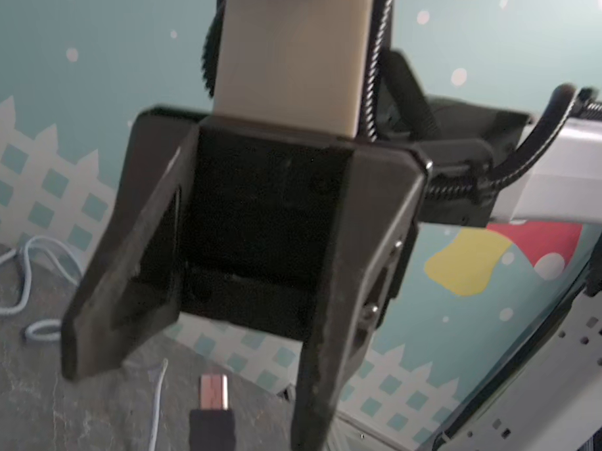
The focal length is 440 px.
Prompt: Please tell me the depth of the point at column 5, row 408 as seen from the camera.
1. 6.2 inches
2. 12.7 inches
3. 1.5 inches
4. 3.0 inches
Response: 2.

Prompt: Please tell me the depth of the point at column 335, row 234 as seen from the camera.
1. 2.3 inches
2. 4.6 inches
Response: 2.

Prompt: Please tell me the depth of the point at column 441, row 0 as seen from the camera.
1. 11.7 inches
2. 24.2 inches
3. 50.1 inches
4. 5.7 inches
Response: 2.

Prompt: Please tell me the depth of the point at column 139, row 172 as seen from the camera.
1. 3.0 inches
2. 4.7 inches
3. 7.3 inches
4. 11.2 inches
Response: 2.

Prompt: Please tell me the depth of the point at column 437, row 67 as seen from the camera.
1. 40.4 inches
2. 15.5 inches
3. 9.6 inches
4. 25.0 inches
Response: 4.

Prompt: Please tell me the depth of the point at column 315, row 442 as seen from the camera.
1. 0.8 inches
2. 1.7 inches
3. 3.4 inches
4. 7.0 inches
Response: 3.

